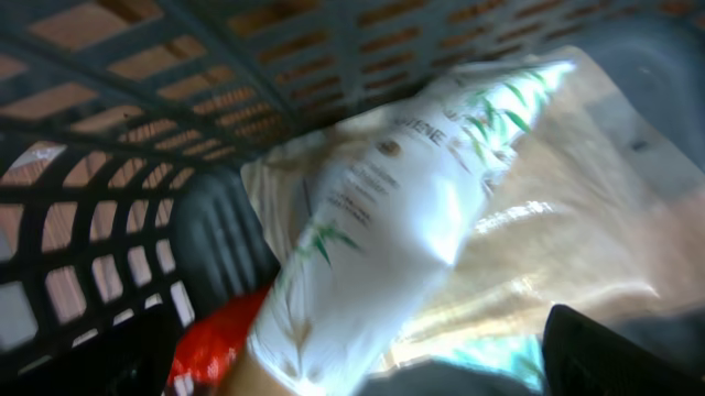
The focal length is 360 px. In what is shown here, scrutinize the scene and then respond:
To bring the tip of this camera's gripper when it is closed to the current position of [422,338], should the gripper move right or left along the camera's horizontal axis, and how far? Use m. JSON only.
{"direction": "right", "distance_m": 0.033}

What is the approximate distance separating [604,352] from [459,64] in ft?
0.54

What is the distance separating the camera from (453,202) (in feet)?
0.51

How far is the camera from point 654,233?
16.6 cm

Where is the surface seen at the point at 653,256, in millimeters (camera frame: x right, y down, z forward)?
(137, 26, 162)

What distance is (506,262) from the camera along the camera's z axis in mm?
165

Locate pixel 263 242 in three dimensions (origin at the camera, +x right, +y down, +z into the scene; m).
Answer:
(-0.062, 0.030, 0.247)

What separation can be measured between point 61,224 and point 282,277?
10.0 cm

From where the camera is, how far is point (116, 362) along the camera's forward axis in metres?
0.07

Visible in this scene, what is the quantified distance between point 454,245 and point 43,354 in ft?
0.56

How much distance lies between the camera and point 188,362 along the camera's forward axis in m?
0.18

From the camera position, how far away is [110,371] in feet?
0.23

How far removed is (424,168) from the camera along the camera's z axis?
0.15m

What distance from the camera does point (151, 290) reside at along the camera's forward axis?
0.20 metres

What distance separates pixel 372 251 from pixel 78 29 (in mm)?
114

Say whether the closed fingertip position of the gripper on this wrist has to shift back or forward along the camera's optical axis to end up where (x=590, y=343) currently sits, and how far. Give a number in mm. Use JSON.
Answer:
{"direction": "back", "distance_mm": 24}

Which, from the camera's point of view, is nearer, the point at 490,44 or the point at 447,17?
the point at 447,17

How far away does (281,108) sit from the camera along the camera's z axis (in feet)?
0.57

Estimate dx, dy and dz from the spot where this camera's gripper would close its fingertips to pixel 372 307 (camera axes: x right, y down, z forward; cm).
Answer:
(0.8, 0.9, 4.7)

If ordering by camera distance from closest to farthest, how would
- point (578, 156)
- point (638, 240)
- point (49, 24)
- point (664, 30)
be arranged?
point (49, 24) → point (638, 240) → point (578, 156) → point (664, 30)

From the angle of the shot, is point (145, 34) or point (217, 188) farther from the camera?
point (217, 188)

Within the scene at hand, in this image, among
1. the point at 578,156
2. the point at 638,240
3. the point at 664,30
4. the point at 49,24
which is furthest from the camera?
the point at 664,30

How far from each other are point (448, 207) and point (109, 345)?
0.13 m

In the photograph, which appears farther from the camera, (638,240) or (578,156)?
(578,156)

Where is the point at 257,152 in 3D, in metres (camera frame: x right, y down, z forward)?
(-0.062, -0.030, 0.229)

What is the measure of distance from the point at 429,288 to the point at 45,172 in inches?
6.23

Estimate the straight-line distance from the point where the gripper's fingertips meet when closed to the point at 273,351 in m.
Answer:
0.05
